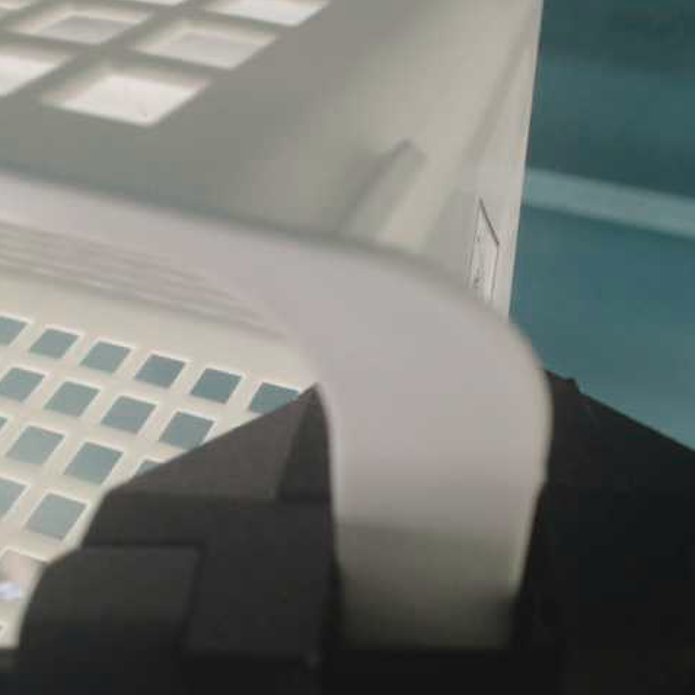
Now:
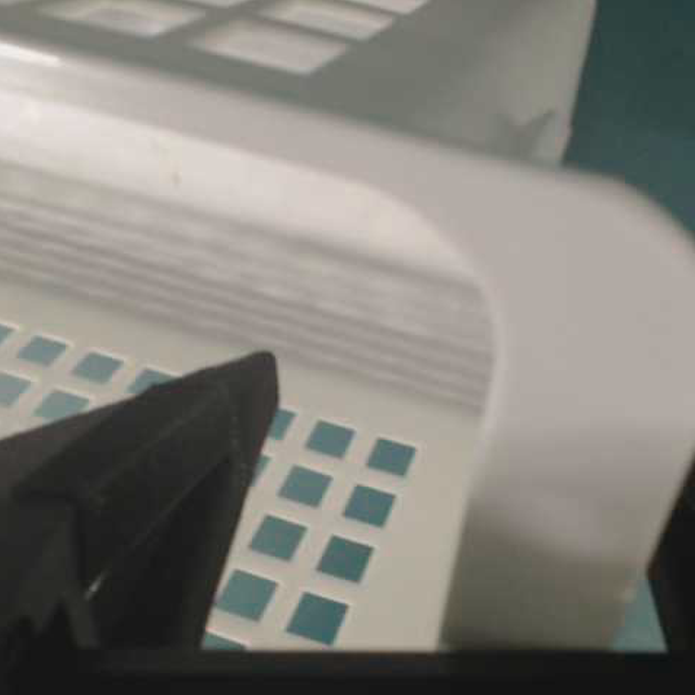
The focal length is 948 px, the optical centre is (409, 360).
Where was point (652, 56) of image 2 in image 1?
out of view
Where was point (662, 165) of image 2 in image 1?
out of view
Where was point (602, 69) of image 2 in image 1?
out of view
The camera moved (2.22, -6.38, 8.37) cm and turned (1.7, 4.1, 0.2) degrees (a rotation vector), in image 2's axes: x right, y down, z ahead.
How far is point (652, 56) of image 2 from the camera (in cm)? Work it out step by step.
Same point in image 1: out of view, so can't triangulate
Depth ~ 17.4 cm
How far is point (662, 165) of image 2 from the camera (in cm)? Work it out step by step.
Same point in image 1: out of view, so can't triangulate
Depth ~ 18.5 cm
